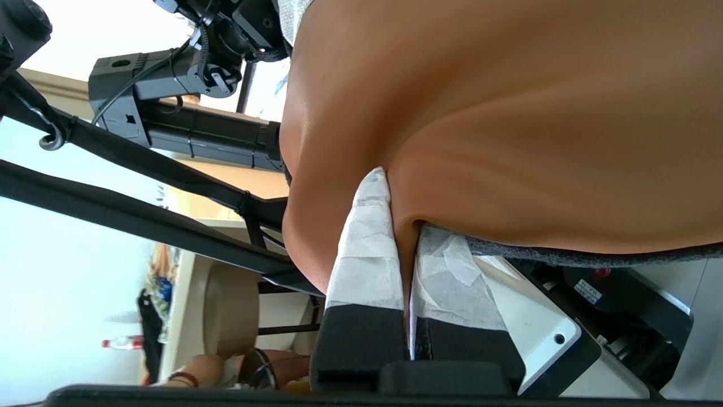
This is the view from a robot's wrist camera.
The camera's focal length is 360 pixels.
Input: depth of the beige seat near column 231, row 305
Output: About 144.2 cm from the camera.
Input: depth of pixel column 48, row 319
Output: About 159.4 cm from the camera.
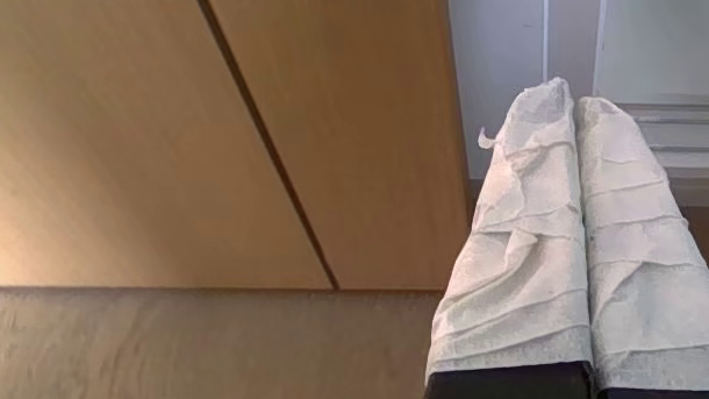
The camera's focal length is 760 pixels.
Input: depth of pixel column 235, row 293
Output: About 93.3 cm from the camera.
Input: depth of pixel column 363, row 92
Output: About 59.2 cm from the camera.
